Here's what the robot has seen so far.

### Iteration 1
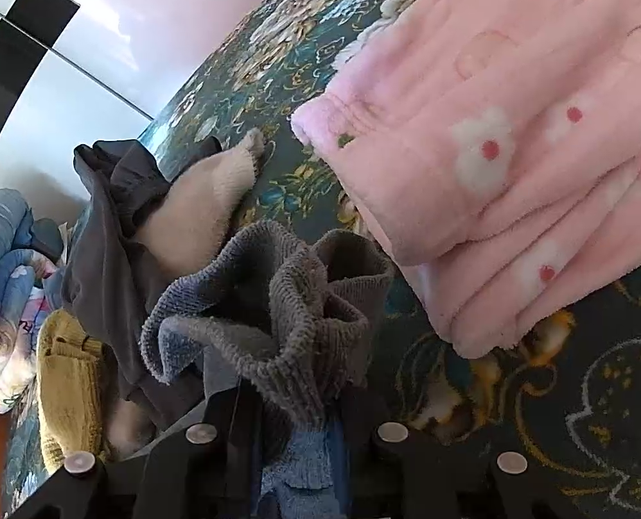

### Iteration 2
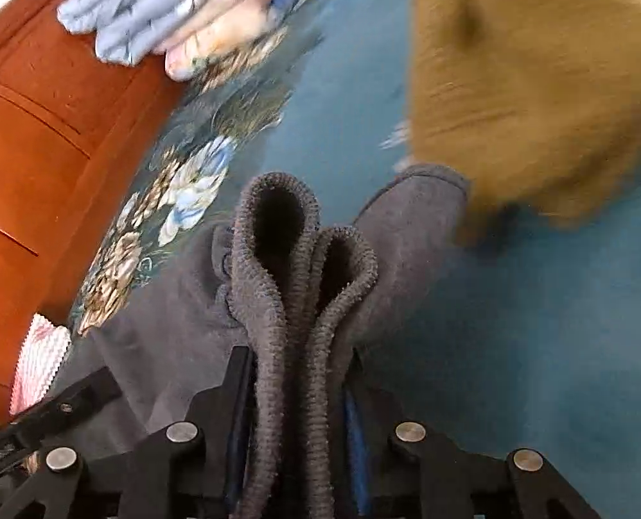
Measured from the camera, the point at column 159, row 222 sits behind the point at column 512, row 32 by 41cm.
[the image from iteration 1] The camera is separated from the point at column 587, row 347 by 15cm.
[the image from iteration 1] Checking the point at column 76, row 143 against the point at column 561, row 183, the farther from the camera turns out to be the point at column 76, row 143.
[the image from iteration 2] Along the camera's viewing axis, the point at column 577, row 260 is 17cm out.
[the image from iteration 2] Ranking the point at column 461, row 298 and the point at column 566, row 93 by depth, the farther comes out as the point at column 461, row 298.
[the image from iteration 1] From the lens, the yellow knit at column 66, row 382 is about 35cm away.
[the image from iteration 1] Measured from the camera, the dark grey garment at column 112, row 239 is 40cm away.
